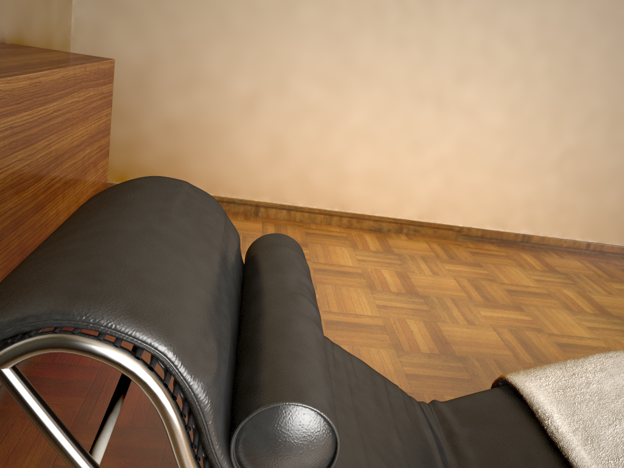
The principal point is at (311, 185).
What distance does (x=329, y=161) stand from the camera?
10.9 feet

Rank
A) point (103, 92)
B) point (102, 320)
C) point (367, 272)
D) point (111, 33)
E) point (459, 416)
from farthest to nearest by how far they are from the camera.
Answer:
point (111, 33), point (367, 272), point (103, 92), point (459, 416), point (102, 320)

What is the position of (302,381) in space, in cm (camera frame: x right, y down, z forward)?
(-1, 24, 66)

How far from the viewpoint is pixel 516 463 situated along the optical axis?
3.53 feet

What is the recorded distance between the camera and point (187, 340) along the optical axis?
616 mm

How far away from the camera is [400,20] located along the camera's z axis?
3140 millimetres

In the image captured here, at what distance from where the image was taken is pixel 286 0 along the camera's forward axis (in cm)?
305

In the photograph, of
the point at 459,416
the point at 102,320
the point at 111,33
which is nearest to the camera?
the point at 102,320

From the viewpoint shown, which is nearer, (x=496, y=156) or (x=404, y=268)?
(x=404, y=268)

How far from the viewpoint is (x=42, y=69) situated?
5.21ft

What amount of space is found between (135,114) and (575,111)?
8.87 feet

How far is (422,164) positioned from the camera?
3394mm

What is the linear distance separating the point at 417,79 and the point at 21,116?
234 centimetres

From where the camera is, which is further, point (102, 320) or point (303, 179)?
point (303, 179)

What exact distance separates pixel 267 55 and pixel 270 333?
257 centimetres

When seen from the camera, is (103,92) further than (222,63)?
No

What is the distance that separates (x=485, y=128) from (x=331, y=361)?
8.47 feet

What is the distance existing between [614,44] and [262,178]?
231 centimetres

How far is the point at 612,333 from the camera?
2.56 metres

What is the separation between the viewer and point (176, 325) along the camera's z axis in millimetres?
616

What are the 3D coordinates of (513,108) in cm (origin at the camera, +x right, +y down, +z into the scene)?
(125, -48, 335)

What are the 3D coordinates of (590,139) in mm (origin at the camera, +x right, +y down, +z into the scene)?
(1782, -297, 3448)

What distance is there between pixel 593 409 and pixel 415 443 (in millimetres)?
392
